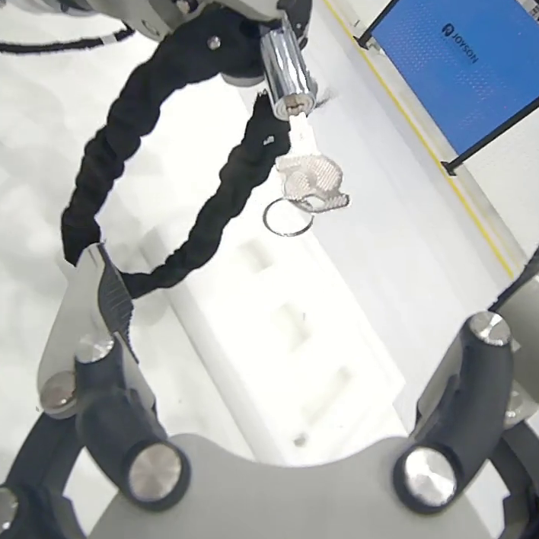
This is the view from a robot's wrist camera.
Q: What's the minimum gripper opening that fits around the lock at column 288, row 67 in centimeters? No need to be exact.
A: 2 cm
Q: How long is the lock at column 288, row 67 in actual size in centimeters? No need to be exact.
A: 4 cm
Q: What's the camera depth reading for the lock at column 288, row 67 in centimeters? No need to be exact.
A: 16 cm
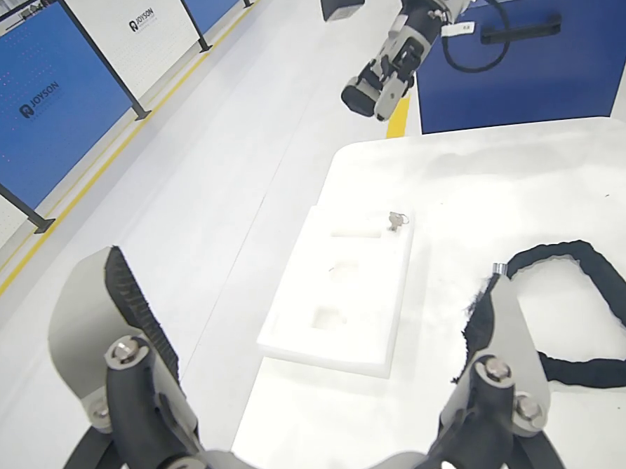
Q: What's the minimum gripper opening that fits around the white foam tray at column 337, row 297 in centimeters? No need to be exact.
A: 21 cm
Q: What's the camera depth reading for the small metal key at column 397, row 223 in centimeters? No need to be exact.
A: 59 cm
